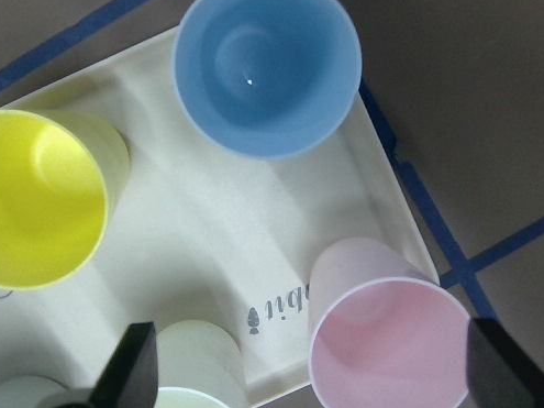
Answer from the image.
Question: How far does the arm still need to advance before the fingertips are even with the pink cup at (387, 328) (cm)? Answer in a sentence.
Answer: The gripper's remaining advance to be level with the pink cup at (387, 328) is 12.0cm.

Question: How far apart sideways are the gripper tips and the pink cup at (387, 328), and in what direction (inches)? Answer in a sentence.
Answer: The left-right offset of the pink cup at (387, 328) with respect to the end effector is 2.1in right.

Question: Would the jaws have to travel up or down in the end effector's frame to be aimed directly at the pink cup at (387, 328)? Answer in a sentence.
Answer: To aim directly at the pink cup at (387, 328), the end effector must shift, in its own frame, down.

